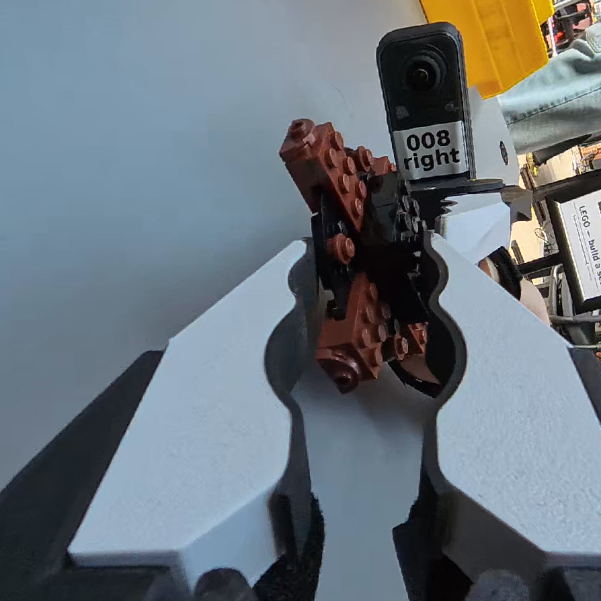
distance camera to the spot at x=253, y=439 (centimetres) ... 8.0
more remote of the spot at x=228, y=230 and the spot at x=548, y=1 ... spot at x=548, y=1
d(the spot at x=228, y=230, the spot at x=253, y=439) (centimetres) ... 17.8
depth of the spot at x=505, y=563 (centimetres) ... 6.3
straight-line distance the spot at x=505, y=563 to the spot at x=192, y=37 (centimetres) ... 25.4
